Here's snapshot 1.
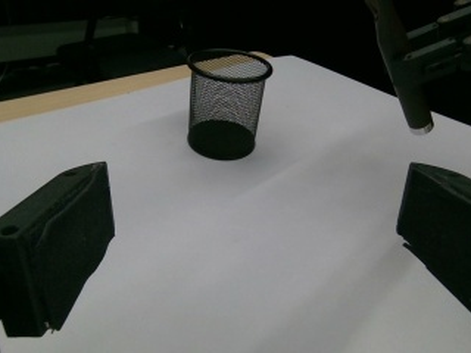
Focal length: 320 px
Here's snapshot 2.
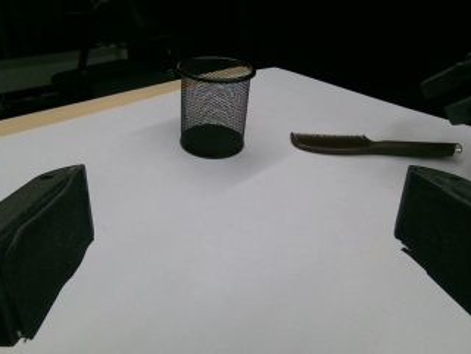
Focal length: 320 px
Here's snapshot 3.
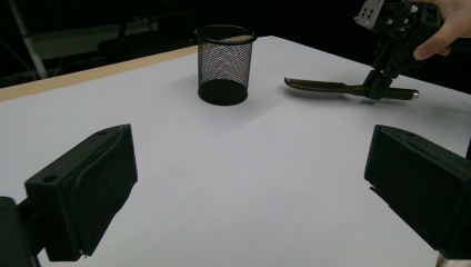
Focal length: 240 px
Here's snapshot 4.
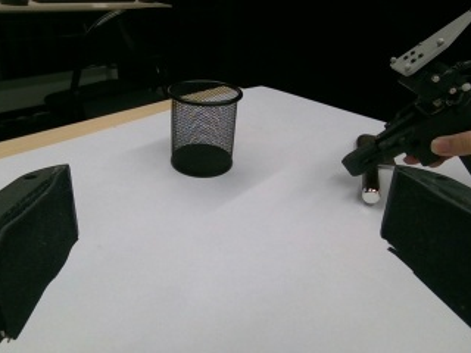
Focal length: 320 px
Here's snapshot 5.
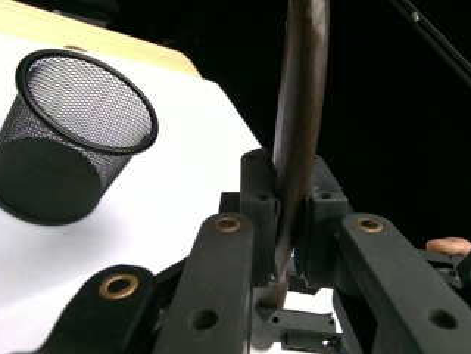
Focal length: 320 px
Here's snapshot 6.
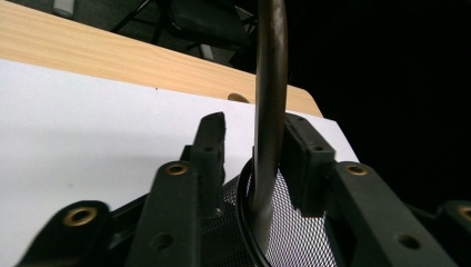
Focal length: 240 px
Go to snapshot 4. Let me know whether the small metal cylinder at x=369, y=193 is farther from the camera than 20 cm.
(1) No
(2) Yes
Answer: 2
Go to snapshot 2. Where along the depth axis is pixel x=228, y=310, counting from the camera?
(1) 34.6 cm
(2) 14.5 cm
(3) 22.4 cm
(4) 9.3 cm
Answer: 3
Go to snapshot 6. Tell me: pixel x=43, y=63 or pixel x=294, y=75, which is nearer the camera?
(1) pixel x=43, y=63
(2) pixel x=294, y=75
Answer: 1
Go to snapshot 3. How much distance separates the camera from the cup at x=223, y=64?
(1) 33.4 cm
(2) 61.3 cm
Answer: 1
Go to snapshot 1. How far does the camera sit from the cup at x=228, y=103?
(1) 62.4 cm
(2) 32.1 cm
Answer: 2
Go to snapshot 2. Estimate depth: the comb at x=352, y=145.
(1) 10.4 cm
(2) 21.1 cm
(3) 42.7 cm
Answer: 3
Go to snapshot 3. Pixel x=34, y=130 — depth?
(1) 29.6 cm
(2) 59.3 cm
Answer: 1
